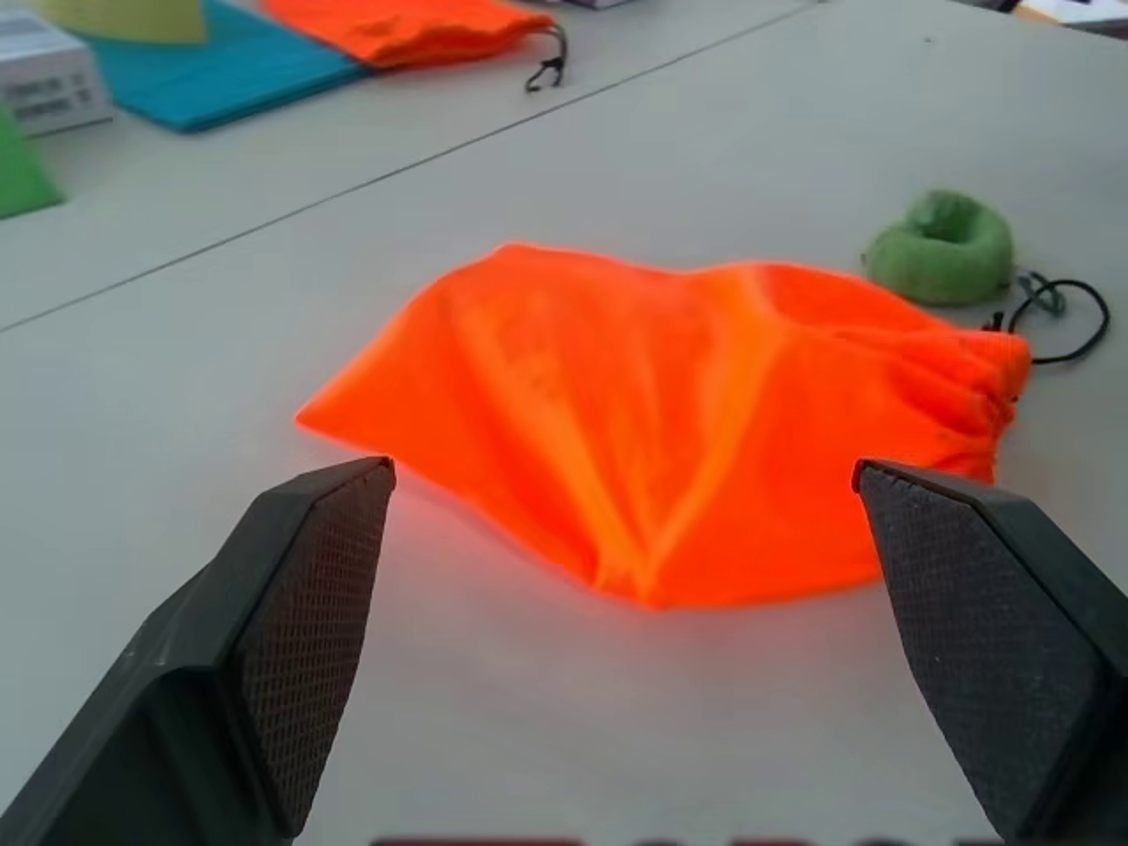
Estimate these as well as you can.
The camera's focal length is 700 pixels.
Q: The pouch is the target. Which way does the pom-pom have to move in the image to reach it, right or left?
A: left
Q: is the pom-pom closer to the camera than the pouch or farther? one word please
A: farther
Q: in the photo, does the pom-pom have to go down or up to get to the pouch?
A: down
